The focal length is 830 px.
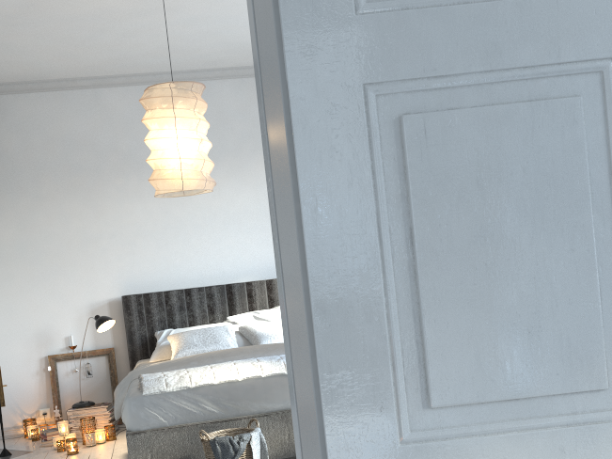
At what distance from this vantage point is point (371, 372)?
4.53 feet

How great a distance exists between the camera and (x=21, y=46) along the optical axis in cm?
573

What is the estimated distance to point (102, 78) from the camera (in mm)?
6824

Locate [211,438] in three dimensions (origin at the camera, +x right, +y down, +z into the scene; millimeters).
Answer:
(-522, 1161, 4552)

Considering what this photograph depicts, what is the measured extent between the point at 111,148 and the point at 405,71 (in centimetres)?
578

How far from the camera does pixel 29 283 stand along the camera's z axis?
6.73 metres

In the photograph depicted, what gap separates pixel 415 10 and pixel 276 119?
32 centimetres

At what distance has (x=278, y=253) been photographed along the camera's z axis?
1.72m

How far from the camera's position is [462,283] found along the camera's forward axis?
139cm

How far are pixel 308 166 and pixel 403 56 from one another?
239mm

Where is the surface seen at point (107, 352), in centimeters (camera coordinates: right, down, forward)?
(-163, 101, 677)

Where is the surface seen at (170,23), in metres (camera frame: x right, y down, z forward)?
(-0.89, -1.35, 5.58)

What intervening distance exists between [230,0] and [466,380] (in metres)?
4.27

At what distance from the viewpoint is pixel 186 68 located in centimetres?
686

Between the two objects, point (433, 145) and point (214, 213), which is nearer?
point (433, 145)

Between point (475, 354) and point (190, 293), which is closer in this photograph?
point (475, 354)

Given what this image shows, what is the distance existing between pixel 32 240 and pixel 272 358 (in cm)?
272

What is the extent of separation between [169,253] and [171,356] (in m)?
1.00

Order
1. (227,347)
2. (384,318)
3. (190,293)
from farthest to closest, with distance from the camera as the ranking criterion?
(190,293)
(227,347)
(384,318)

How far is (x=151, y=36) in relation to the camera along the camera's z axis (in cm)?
583

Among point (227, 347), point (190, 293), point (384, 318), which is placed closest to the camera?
point (384, 318)

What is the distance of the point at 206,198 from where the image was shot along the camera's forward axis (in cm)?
701
